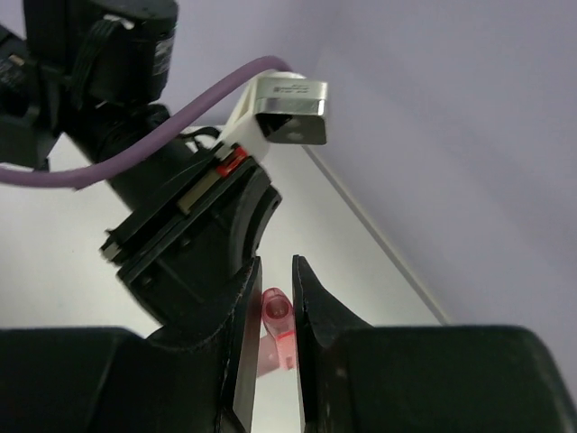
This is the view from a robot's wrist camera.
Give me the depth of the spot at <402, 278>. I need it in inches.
27.7
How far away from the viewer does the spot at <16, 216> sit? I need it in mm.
496
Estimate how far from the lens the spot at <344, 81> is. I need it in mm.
784
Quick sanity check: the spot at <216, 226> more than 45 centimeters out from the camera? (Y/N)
N.
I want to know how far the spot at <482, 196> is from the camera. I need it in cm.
60.5
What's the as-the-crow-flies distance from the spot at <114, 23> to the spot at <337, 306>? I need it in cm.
17.6
